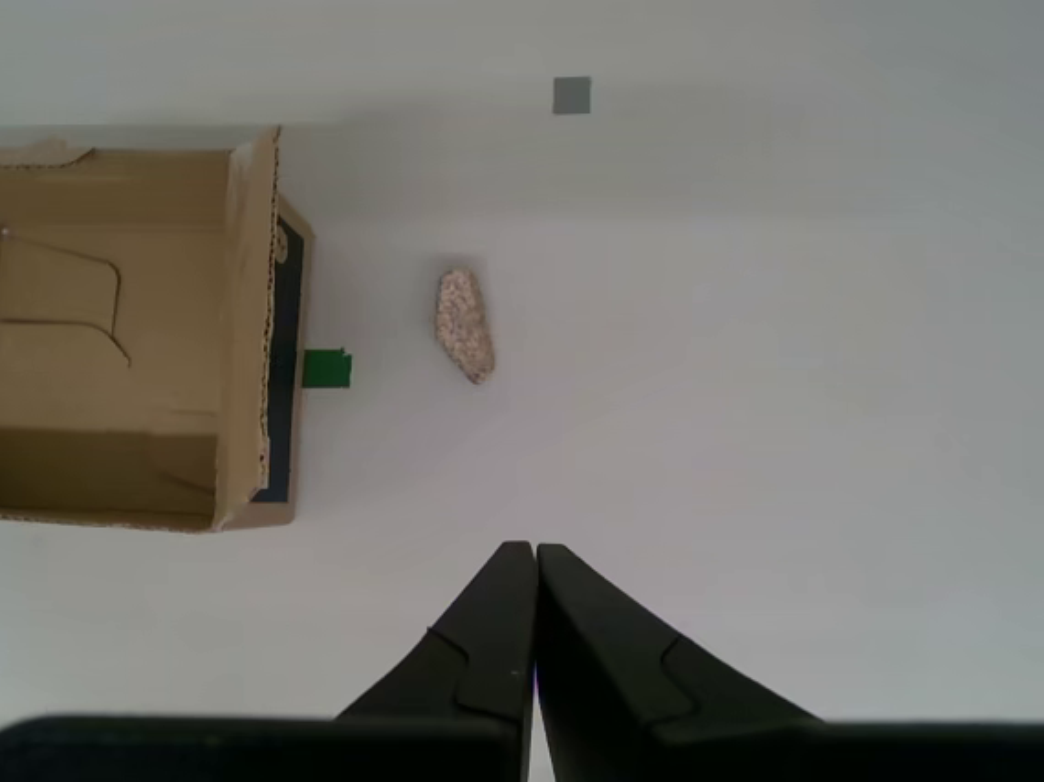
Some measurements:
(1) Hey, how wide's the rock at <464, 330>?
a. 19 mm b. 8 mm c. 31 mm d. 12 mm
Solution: c.
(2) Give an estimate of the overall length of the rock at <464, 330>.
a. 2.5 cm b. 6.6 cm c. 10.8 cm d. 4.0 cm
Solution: b.
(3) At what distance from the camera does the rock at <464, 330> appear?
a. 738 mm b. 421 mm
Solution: b.
